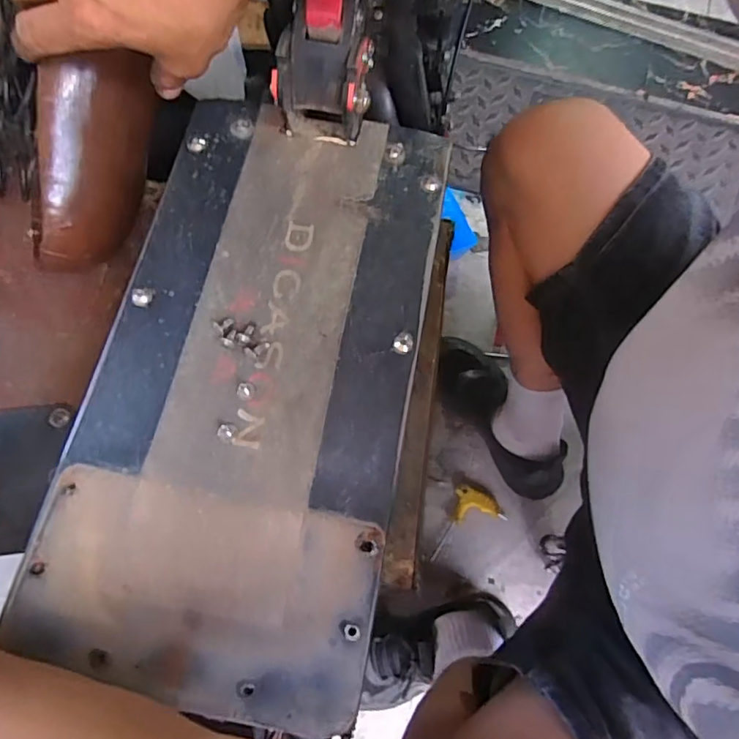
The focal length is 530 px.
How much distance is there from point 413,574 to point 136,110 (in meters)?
0.421

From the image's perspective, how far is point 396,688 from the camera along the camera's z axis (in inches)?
25.98

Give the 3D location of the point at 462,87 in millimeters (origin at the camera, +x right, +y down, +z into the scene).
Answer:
(178, -543, 1015)

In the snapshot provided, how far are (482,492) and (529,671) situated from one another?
1.426 ft

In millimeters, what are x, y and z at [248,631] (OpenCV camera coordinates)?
(-73, 157, 316)

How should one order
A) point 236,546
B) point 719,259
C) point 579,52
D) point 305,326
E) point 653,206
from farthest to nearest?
point 579,52 → point 653,206 → point 305,326 → point 236,546 → point 719,259

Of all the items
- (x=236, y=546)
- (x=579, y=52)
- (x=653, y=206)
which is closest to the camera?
(x=236, y=546)

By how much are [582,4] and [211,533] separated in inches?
48.90

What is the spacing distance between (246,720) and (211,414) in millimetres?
183

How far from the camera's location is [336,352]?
0.379 metres

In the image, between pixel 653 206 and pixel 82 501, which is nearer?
pixel 82 501

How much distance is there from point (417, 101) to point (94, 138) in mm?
298

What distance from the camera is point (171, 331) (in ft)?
1.249

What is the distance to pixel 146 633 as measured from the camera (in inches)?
12.42

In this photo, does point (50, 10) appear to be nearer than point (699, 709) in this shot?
No

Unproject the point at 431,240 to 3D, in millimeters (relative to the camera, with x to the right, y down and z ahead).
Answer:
(48, -101, 413)

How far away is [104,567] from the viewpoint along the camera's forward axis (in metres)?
0.327

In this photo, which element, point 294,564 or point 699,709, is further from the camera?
point 294,564

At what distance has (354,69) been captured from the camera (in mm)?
383

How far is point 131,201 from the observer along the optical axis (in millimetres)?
446

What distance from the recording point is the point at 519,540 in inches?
30.56

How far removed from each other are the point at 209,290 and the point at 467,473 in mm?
552

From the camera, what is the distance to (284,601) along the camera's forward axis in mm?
322
